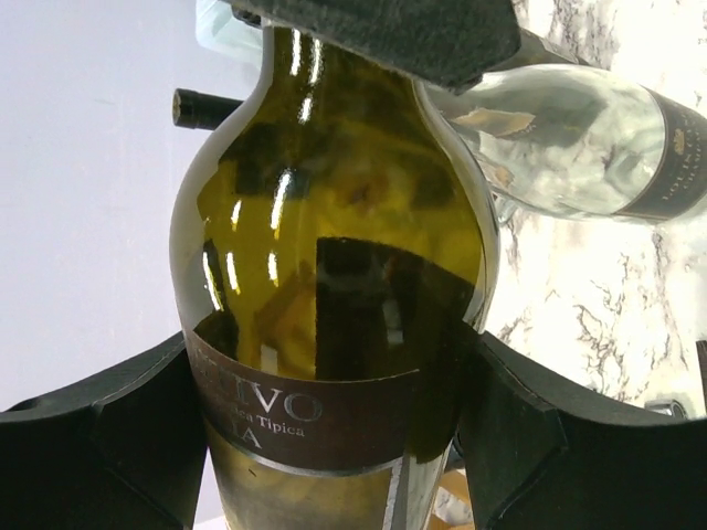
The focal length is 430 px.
[request] What depth would a depth sensor at the camera report for point x=400, y=491?
[reply] 100 millimeters
[request] Please report the distance between the lens and point x=681, y=289.
[reply] 310 millimeters
[request] How far is point x=552, y=335 from me, looking through this camera?
[reply] 395 millimeters
[request] What distance separates point x=614, y=263 from the camera?
[reply] 348 millimeters
[request] Report the depth value at point x=434, y=339.
[reply] 81 millimeters
